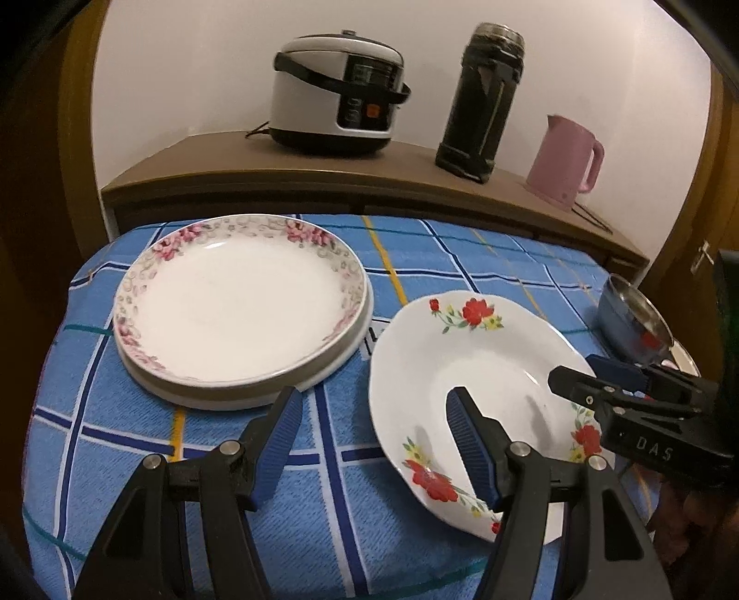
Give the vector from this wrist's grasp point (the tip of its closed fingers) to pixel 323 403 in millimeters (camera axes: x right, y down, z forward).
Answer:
(-27, 12, 20)

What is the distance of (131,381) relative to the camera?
0.12 meters

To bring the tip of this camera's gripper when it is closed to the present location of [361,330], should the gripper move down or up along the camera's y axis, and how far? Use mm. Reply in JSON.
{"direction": "up", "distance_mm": 26}

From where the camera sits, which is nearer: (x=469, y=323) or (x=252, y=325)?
(x=252, y=325)

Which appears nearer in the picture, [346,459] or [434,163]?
[346,459]

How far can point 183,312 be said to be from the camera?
0.17m

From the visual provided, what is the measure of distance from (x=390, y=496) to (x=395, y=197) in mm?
350

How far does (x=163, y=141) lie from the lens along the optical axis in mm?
366

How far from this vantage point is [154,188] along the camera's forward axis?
254 mm

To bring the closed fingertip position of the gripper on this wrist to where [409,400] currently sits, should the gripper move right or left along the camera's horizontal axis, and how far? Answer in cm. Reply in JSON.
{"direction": "right", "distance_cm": 2.0}

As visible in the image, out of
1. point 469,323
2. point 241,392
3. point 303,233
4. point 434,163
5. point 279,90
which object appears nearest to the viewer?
point 241,392

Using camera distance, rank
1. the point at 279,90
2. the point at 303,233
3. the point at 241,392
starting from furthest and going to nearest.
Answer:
the point at 279,90
the point at 303,233
the point at 241,392

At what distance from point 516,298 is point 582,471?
0.777 feet

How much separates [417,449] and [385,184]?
12.77 inches

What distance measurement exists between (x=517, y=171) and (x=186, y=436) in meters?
1.04

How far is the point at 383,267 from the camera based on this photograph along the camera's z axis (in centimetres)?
25.7

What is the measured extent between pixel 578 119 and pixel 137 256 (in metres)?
1.25

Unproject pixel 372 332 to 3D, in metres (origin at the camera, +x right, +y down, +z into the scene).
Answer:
(0.000, 0.010, 0.195)

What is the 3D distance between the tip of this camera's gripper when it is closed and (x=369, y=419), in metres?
0.03

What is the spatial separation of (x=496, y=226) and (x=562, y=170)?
0.32m

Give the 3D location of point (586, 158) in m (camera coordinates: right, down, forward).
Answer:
(0.528, -0.393, 0.464)

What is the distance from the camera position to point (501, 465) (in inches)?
2.70

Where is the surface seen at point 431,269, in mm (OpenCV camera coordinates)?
(58, -47, 270)

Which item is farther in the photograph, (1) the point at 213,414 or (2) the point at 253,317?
(2) the point at 253,317

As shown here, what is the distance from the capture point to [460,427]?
0.10 meters

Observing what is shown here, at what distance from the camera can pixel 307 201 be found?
341 millimetres

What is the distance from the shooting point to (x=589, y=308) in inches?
12.13
